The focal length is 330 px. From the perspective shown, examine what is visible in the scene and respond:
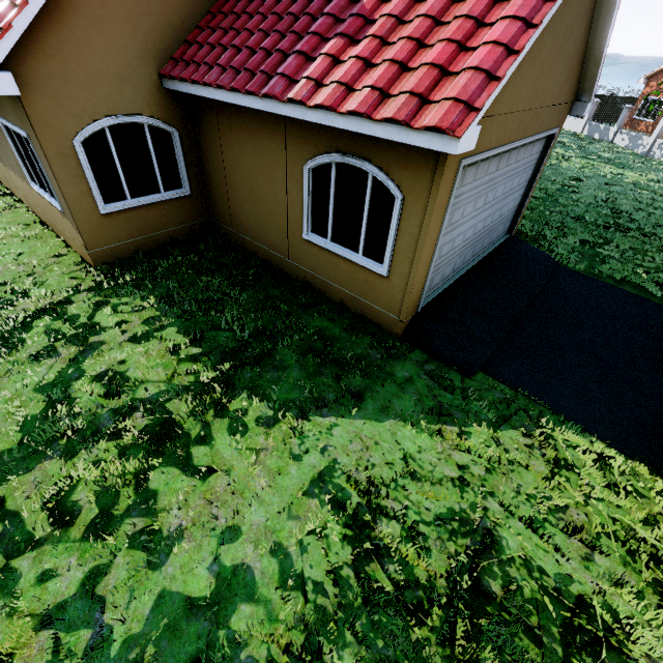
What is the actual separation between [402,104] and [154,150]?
18.8 feet

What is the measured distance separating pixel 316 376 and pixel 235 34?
616 cm

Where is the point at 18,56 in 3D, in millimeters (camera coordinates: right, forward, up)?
(-4767, 5043, 4184)

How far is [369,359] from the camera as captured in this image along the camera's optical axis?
561cm

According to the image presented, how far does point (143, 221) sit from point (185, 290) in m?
2.19

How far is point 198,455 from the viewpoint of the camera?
163 inches

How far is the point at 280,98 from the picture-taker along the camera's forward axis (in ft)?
15.7

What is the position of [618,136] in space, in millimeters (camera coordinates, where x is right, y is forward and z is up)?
(20149, 23234, 13686)

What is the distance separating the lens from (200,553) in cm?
335

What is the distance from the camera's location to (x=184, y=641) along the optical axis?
2.86m

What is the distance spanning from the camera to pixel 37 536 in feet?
11.0

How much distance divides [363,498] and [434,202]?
3.90m

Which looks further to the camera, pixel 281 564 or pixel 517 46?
pixel 517 46

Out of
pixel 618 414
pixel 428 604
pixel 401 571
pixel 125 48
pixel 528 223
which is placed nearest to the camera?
pixel 428 604

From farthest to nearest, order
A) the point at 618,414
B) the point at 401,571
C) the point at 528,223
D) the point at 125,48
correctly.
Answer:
the point at 528,223
the point at 125,48
the point at 618,414
the point at 401,571

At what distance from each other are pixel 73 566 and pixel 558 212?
15698mm

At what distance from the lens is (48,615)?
2914mm

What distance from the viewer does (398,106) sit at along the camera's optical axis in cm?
381

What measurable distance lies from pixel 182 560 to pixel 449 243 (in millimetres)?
5955

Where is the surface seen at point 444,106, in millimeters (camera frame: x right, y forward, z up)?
(1228, 3588, 2439)

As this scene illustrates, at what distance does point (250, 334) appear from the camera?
5.93 meters

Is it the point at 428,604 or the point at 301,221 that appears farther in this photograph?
the point at 301,221

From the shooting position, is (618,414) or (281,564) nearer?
(281,564)
